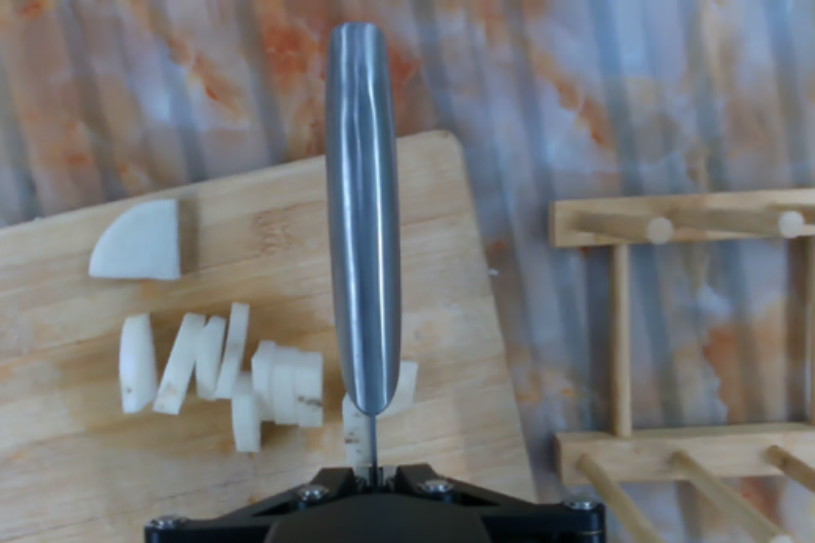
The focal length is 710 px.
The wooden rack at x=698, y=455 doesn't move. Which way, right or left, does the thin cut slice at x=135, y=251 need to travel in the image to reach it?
right
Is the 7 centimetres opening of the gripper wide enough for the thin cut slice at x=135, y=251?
yes
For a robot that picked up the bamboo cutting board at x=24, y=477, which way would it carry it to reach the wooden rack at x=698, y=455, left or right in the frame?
right
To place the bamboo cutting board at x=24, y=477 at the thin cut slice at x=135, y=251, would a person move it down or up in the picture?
up
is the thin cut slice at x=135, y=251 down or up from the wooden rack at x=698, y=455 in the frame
up
